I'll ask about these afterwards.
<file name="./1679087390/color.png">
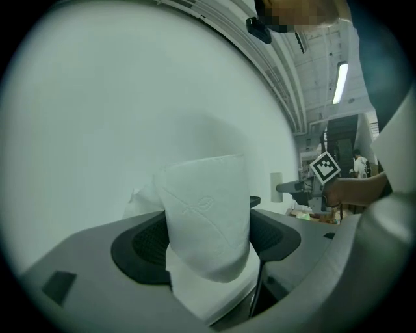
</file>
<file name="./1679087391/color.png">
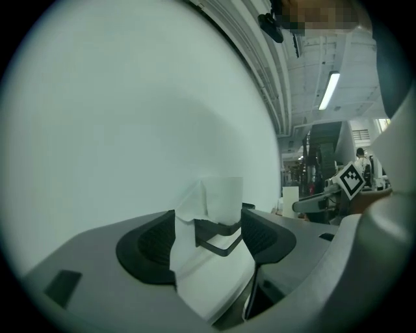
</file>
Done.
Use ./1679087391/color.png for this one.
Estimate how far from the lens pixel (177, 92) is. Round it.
19 cm
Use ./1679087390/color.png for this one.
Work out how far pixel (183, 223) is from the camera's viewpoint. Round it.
8 cm
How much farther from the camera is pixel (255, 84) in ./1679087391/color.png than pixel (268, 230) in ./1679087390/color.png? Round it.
109 cm
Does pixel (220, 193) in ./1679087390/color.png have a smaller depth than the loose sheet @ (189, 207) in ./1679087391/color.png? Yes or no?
Yes
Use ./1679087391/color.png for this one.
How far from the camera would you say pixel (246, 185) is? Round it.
45 cm
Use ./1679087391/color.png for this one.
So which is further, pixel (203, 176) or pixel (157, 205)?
Pixel (203, 176)
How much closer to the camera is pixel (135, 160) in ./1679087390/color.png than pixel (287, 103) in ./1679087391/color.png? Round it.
143 cm
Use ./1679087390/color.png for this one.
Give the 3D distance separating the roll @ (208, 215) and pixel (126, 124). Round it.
24 cm
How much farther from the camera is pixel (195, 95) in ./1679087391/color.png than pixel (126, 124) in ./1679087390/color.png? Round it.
6 cm
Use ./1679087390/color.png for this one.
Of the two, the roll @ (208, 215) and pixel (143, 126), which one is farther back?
Pixel (143, 126)
